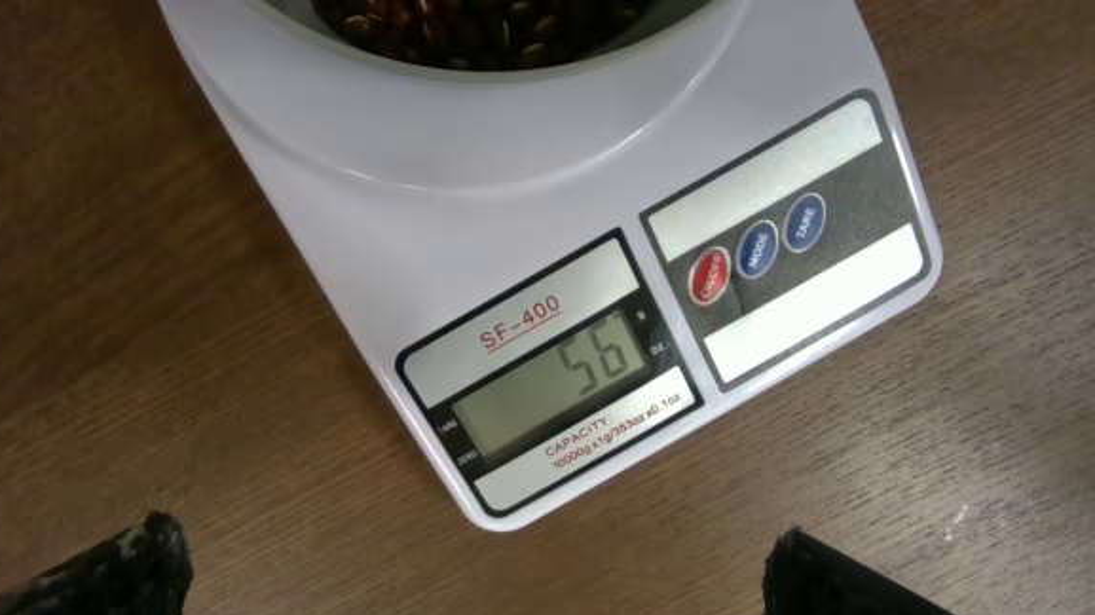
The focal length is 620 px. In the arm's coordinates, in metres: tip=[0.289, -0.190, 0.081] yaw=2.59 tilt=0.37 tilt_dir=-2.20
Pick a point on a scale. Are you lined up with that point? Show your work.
Scale: at (604, 234)
Where the gripper would land: (477, 444)
Offset right in the picture ≈ 0.032 m
Offset up in the picture ≈ 0.056 m
Picture right, in the arm's axes = (cos(yaw), sin(yaw)) = (cos(2.59), sin(2.59)) = (-0.852, 0.524)
Picture up, in the arm's axes = (-sin(yaw), cos(yaw)) = (-0.524, -0.852)
Move = offset right × picture right + offset up × picture up = 0.032 × (-0.852, 0.524) + 0.056 × (-0.524, -0.852) = (-0.057, -0.031) m
Target = tip + move = (0.289, -0.190) + (-0.057, -0.031) = (0.232, -0.221) m
Length of the move = √((-0.057)² + (-0.031)²) = 0.065 m
Lined up (within 0.02 m)? 0.065 ≥ 0.02, so no
